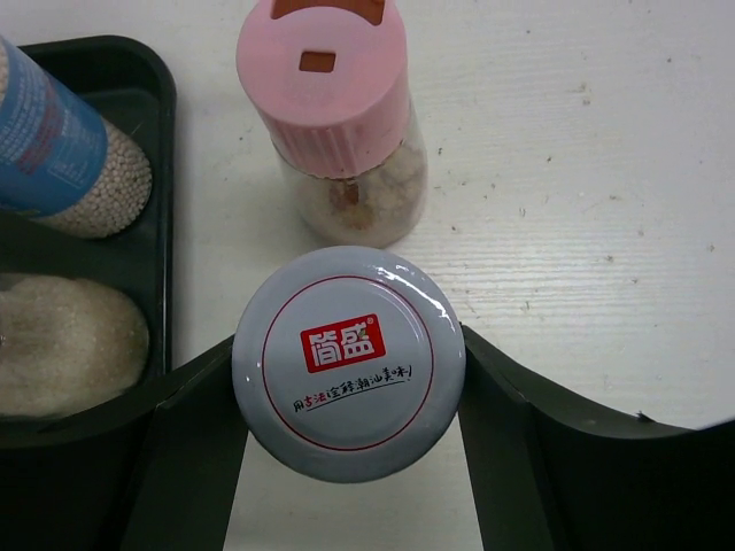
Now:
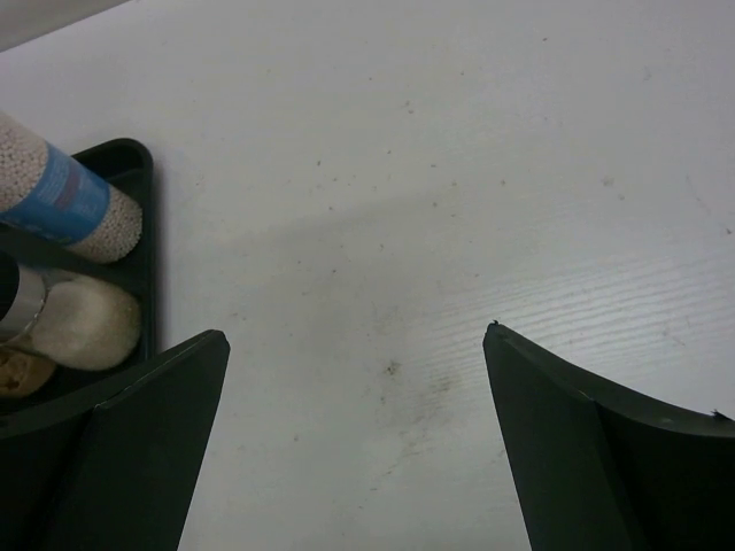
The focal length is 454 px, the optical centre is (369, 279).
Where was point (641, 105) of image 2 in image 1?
out of view
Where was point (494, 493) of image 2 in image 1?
out of view
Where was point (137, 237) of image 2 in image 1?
[140, 206]
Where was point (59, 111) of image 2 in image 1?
out of view
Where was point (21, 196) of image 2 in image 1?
out of view
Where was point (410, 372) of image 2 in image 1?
hidden
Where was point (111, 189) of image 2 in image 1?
[108, 131]
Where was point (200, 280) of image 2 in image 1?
[241, 296]
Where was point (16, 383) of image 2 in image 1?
out of view
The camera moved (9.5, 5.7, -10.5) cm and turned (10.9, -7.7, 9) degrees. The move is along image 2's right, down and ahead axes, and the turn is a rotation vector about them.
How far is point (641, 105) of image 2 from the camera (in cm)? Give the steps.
Match in image 1: out of view, so can't triangulate
Estimated depth ≈ 28.2 cm
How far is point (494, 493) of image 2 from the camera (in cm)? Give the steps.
Match in image 1: out of view, so can't triangulate
Estimated depth ≈ 23.5 cm
